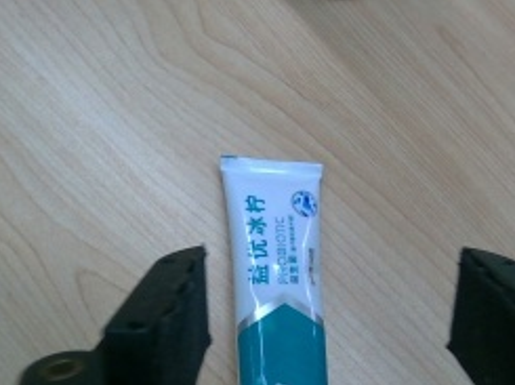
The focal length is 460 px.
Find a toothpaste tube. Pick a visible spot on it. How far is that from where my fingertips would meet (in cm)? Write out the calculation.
Where the fingertips would meet: at (327, 276), depth ~ 11.2 cm
Toothpaste tube: at (280, 346), depth ~ 17.2 cm
Forward = object depth - fingertip depth = 17.2 - 11.2 = 6.0 cm
Right of the fingertips ~ -1.3 cm
Down from the fingertips ~ 2.9 cm
Distance = sqrt(forward**2 + right**2 + down**2) = sqrt(6.0**2 + (-1.3)**2 + 2.9**2) = 6.8 cm
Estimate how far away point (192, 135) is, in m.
0.208
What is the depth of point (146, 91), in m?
0.208
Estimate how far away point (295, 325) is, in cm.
17.6
